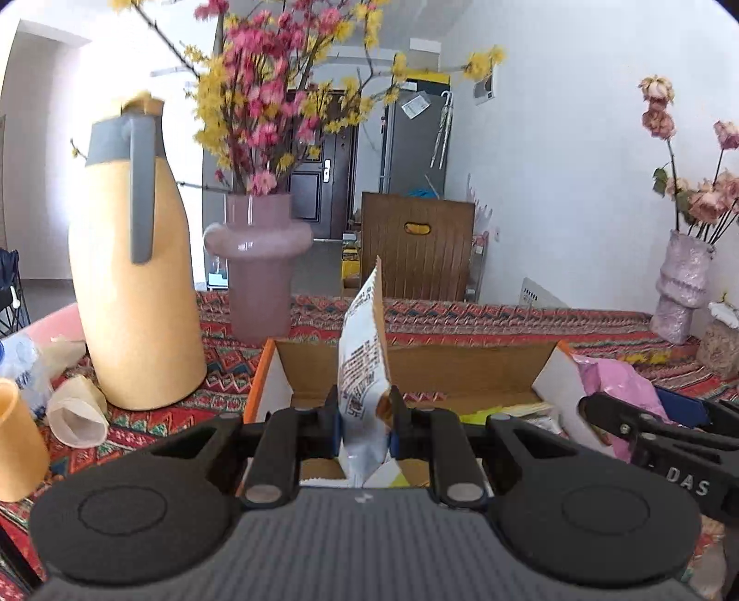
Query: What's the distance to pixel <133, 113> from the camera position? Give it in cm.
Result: 21.9
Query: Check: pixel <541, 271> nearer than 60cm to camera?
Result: no
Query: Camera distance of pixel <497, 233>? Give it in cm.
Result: 186.9
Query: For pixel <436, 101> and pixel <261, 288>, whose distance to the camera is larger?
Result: pixel <436, 101>
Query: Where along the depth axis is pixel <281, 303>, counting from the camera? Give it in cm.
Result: 45.9
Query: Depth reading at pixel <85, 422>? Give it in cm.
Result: 24.2
